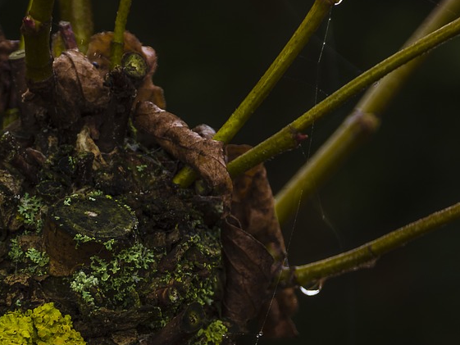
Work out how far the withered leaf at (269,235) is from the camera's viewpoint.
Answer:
31.6 cm
